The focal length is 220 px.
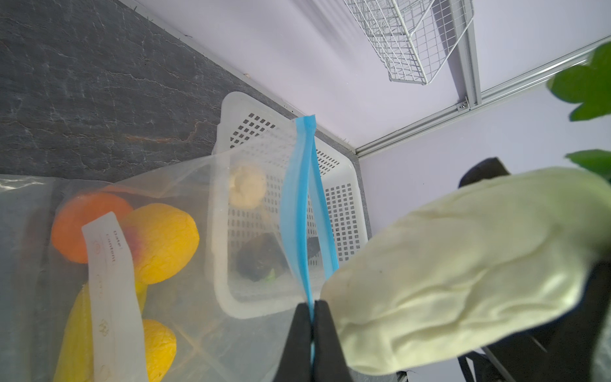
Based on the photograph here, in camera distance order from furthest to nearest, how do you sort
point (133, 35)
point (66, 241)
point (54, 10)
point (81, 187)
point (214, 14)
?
point (214, 14) → point (133, 35) → point (54, 10) → point (81, 187) → point (66, 241)

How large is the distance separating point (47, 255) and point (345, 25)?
0.53 meters

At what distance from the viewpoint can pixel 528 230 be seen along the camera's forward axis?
0.07m

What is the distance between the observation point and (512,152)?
0.61m

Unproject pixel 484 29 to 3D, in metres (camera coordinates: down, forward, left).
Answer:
(-0.318, 0.461, -0.377)

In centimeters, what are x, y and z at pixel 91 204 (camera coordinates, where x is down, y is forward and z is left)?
(1.3, 22.7, 21.9)

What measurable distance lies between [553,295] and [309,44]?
19.90 inches

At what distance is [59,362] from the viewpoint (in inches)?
7.51

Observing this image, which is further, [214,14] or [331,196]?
[331,196]

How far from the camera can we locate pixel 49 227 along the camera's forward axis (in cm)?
21.1

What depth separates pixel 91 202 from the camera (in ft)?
0.75

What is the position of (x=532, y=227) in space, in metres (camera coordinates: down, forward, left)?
(0.010, 0.067, -0.069)

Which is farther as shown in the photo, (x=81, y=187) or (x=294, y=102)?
(x=294, y=102)

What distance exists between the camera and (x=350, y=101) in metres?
0.63

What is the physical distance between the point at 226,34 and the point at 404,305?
492 millimetres

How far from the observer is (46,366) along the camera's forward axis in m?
0.19

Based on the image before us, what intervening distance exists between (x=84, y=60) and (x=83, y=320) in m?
0.27

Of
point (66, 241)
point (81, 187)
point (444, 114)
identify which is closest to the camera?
point (66, 241)

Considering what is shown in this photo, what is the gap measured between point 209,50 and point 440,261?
503mm

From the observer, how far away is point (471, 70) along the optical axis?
526 mm

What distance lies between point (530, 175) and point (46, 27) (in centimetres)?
43.5

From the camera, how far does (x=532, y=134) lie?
59.0 cm

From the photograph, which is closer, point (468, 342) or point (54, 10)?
point (468, 342)
